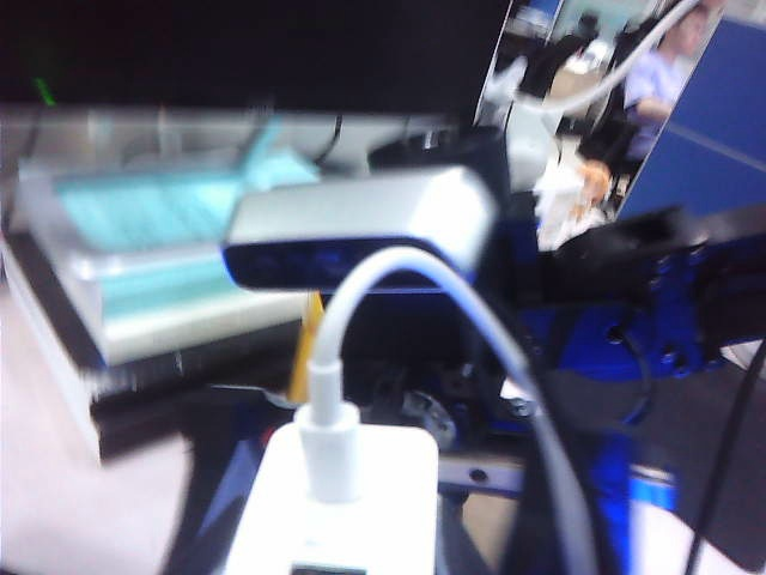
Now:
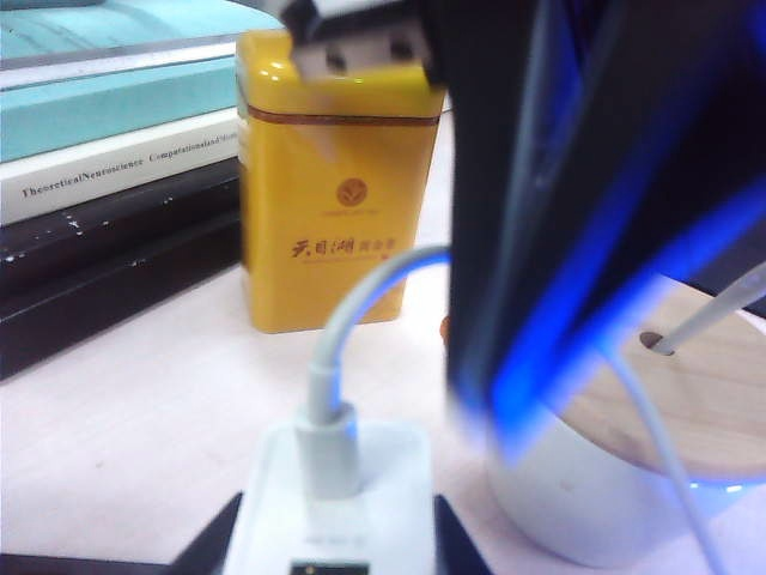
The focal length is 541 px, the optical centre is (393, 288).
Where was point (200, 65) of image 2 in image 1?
hidden
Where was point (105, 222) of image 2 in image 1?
[201, 365]
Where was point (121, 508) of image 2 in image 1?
out of view
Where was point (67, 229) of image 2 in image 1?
[175, 367]
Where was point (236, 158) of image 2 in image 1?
[303, 321]
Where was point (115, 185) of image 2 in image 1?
[214, 336]
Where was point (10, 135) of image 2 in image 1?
[157, 303]
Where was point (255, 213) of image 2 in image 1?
[298, 384]
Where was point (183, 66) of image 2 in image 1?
hidden
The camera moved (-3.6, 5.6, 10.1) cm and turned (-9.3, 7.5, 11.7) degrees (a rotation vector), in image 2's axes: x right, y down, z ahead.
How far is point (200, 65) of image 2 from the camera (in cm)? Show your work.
Same point in image 1: hidden, so can't triangulate
Estimated depth ≈ 30.6 cm
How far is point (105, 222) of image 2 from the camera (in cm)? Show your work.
Same point in image 1: (201, 365)
Lens distortion: small
With the camera's turn undone = (201, 365) rotated by (9.3, -7.5, -11.7) degrees = (133, 325)
Disparity in y = 325 − 222 = 103 px
Pixels from centre = 325 − 288 = 37 px
Depth = (focal length × move down − pixels from centre × move ahead) ÷ disparity = (541 × 5.6 − 37 × 10.1) ÷ 103 = (3029.6 − 373.7) ÷ 103 = 2655.9 ÷ 103 = 25.8 cm
